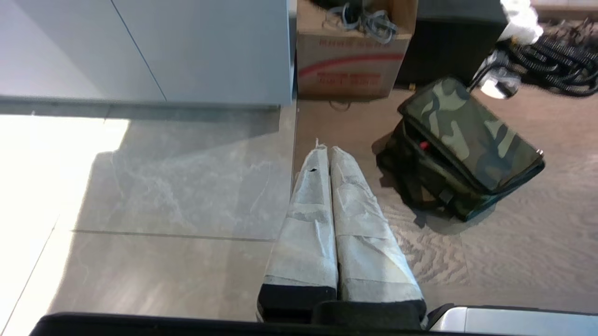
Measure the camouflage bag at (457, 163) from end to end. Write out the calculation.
True size ≈ 27.9 cm
Opposite edges: (403, 117), (499, 199)
Apparent size = sqrt((499 - 403)^2 + (199 - 117)^2) = 126 px
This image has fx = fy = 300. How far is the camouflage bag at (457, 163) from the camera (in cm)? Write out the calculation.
Distance = focal length * true size / apparent size = 300 * 27.9 / 126 = 66.4 cm
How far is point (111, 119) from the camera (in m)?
0.918
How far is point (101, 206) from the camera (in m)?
0.777
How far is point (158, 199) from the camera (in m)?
0.790
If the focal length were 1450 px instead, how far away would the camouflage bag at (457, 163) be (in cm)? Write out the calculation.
Distance = focal length * true size / apparent size = 1450 * 27.9 / 126 = 321.1 cm
